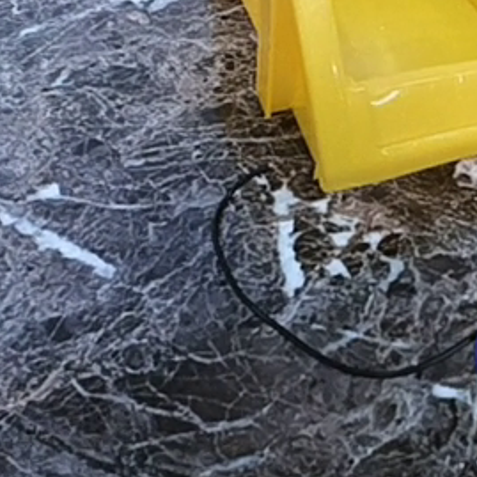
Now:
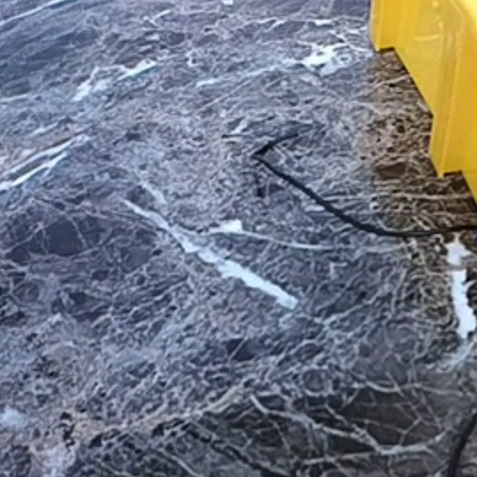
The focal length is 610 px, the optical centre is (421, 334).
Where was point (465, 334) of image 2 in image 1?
[292, 292]
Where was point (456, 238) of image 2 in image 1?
[284, 184]
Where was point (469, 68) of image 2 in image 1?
[283, 1]
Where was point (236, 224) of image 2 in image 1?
[54, 188]
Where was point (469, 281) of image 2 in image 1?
[296, 231]
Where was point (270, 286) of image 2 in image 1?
[87, 255]
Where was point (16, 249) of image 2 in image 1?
out of view
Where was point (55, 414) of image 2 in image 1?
out of view
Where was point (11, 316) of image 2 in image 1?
out of view
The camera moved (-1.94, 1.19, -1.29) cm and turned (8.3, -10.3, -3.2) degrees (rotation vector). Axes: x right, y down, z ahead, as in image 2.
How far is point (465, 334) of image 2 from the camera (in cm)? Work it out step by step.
In image 1: (292, 292)
Lens distortion: small
Corrected for the turn = (292, 292) rotated by (-8.3, 10.3, 3.2) degrees = (404, 377)
Parallax in x = 404 − 465 = -61 px
Pixels from centre = 404 − 421 = -17 px
Depth = (focal length × move right − pixels from centre × move ahead) / parallax = (610 × (-1.94) − (-17) × (-1.29)) / (-61) = (-1183.4 − 21.93) / (-61) = -1205.33 / (-61) = 19.8 cm
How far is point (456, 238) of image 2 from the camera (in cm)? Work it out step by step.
In image 1: (284, 184)
Lens distortion: too large to triangulate
Depth ≈ 21.0 cm
